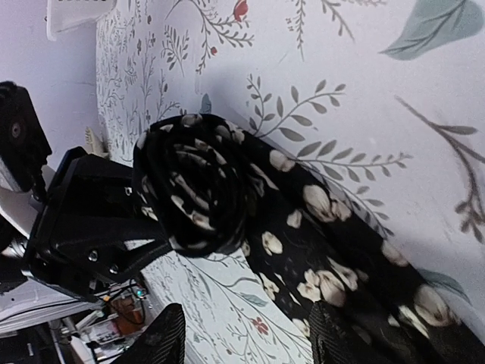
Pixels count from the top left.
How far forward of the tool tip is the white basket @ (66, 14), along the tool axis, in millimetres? 264 mm
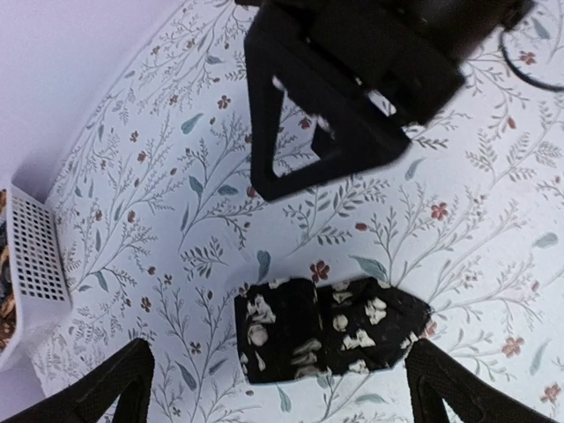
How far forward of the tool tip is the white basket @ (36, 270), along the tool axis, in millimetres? 181 mm
